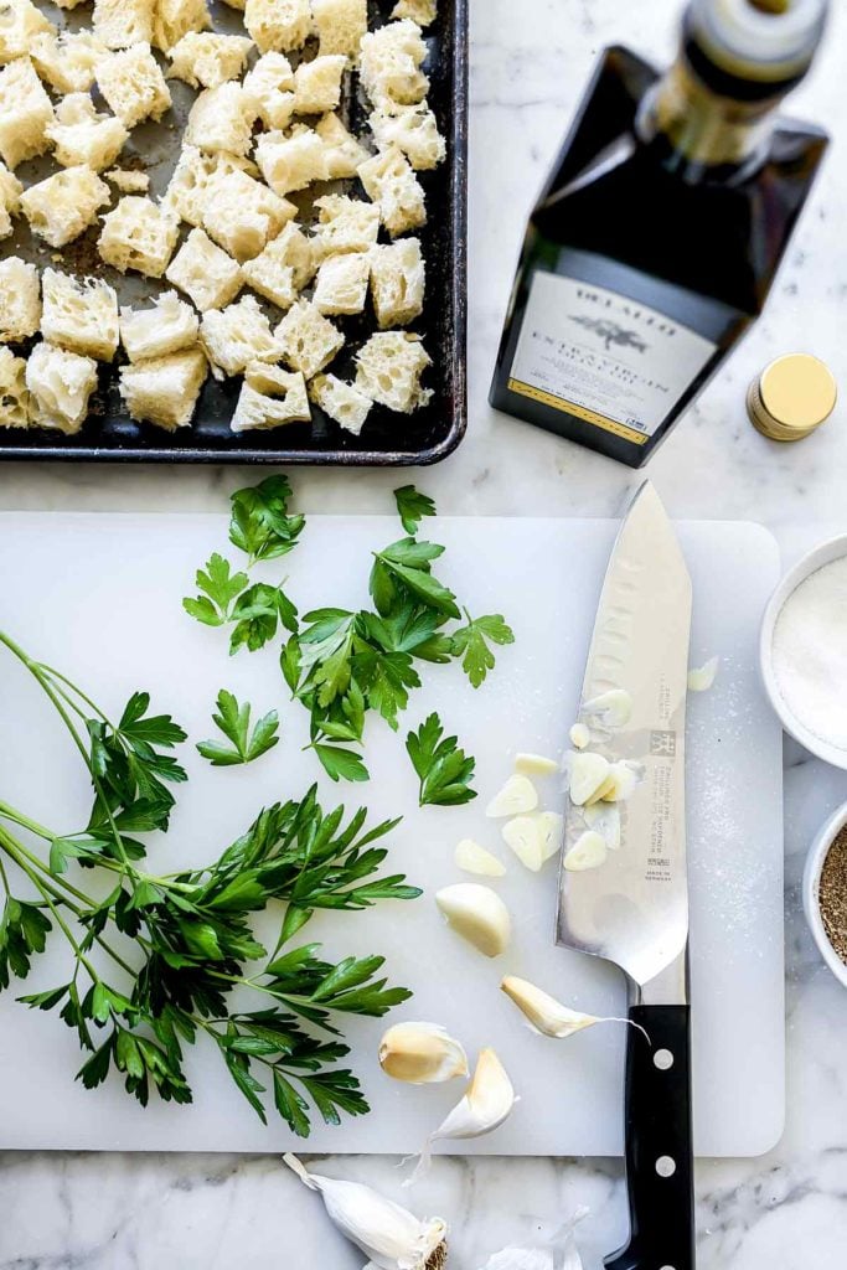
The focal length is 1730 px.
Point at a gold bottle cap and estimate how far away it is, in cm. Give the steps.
Position in the image: (791, 397)
Edge pixels: (754, 427), (829, 367)
Apparent size = √((829 - 754)² + (427 - 367)²) = 96 px
Physical size ≈ 3.5 cm
Distance = focal length × physical size / apparent size = 1730 × 3.5 / 96 = 63.1 cm
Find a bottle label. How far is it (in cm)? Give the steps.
Position in the image: (603, 357)
Edge pixels: (522, 326), (687, 387)
Apparent size = √((687 - 522)² + (387 - 326)²) = 176 px
Physical size ≈ 5.7 cm
Distance = focal length × physical size / apparent size = 1730 × 5.7 / 176 = 56.0 cm
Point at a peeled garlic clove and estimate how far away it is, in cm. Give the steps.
Position in the image: (422, 1054)
Edge pixels: (380, 1048), (466, 1062)
Apparent size = √((466 - 380)² + (1062 - 1048)²) = 87 px
Physical size ≈ 3.0 cm
Distance = focal length × physical size / apparent size = 1730 × 3.0 / 87 = 59.7 cm
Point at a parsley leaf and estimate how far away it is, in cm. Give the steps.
Position in the image: (439, 765)
Edge pixels: (422, 724), (458, 805)
Apparent size = √((458 - 422)² + (805 - 724)²) = 89 px
Physical size ≈ 3.1 cm
Distance = focal length × physical size / apparent size = 1730 × 3.1 / 89 = 60.3 cm
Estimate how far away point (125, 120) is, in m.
0.626
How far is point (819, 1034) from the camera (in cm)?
63.1
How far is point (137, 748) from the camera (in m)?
0.597
